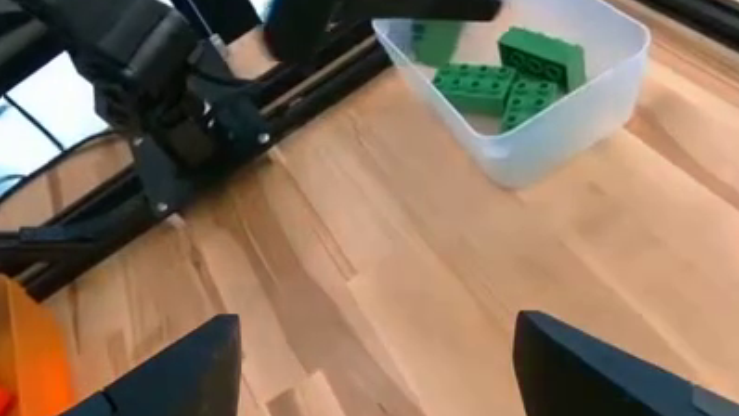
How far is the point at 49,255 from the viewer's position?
50.9 centimetres

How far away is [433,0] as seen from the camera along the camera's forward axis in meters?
0.299

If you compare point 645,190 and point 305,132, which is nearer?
point 645,190

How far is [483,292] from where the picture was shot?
398mm

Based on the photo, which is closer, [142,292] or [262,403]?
[262,403]

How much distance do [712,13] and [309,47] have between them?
346mm

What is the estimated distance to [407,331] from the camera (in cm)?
39.9

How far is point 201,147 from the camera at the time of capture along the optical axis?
1.694 feet

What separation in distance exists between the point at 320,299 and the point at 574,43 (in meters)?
0.272

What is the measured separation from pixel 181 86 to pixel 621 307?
356 millimetres

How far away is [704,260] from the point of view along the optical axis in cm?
36.6

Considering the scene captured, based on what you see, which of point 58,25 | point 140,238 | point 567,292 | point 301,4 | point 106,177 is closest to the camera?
point 301,4

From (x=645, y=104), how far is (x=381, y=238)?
0.209m

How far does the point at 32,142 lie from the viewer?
2.205 m

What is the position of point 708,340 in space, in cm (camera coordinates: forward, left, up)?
(33.9, -18.5, -7.3)

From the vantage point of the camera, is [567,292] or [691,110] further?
[691,110]

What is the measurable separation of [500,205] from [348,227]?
0.375 feet

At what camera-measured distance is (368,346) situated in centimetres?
40.1

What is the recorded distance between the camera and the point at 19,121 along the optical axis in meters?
2.335

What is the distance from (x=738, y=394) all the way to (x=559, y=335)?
287mm

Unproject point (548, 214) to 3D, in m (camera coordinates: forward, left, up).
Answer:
(0.418, -0.120, -0.005)

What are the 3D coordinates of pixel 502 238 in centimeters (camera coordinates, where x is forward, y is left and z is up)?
(41.8, -8.9, -2.1)

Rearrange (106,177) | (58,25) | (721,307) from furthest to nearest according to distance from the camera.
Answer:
(106,177) → (58,25) → (721,307)
